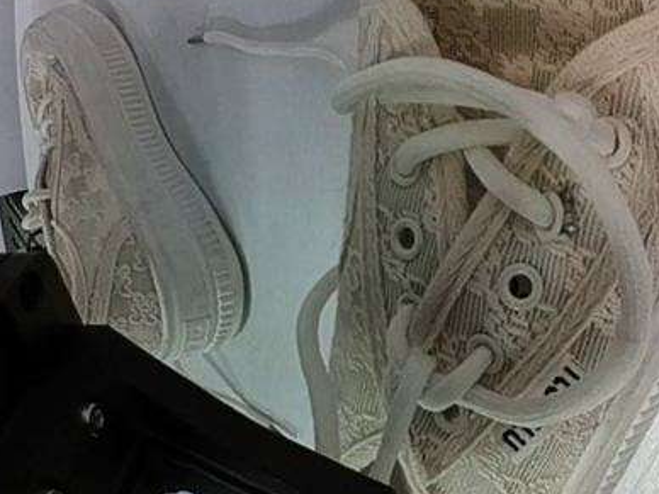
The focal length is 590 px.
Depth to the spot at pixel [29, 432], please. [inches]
About 4.1 inches.
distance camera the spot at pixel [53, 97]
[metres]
0.302 metres.
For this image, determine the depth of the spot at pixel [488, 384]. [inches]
Somewhere near 4.4 inches.
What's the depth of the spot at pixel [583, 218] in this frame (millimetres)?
97 millimetres.
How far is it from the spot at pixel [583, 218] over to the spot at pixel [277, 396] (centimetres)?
Close to 23.0 centimetres.
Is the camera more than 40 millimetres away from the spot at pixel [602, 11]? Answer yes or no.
yes
